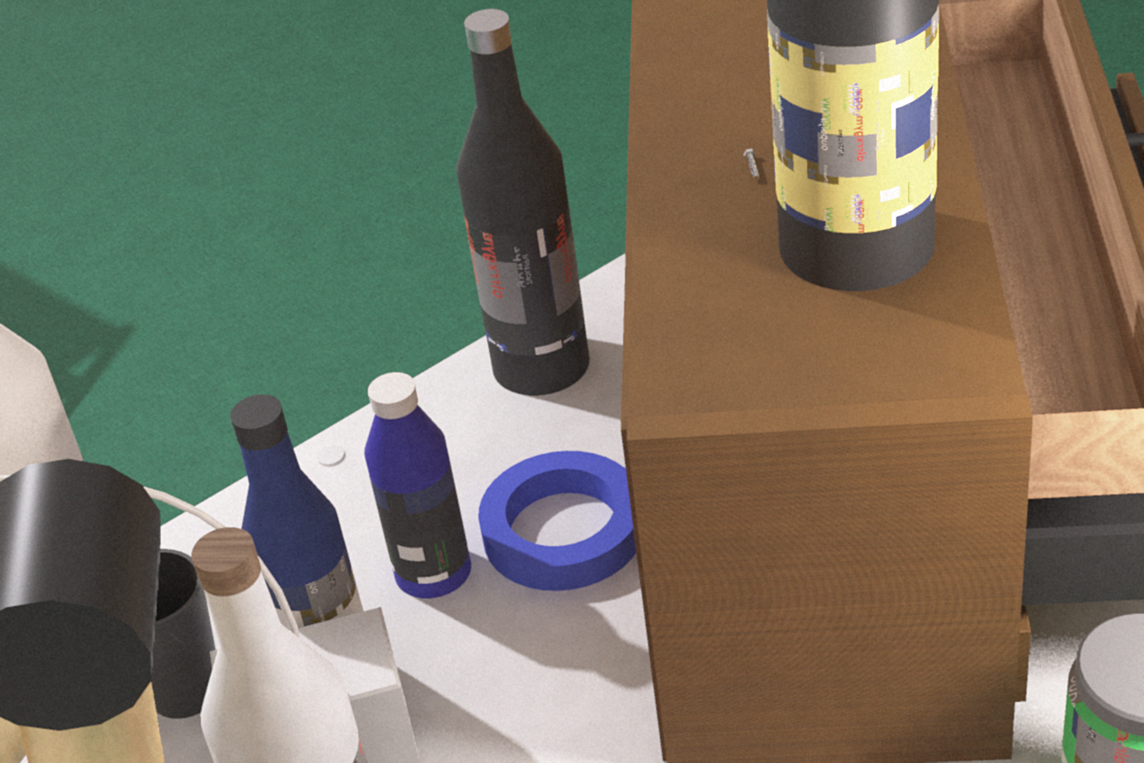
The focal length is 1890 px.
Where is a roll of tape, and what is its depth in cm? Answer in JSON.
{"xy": [561, 559], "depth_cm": 126.0}
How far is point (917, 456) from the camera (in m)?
0.969
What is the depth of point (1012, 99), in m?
1.319
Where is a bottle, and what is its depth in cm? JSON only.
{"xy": [518, 225], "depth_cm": 132.7}
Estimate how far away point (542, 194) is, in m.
1.319
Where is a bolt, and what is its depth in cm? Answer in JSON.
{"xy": [752, 163], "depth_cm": 114.1}
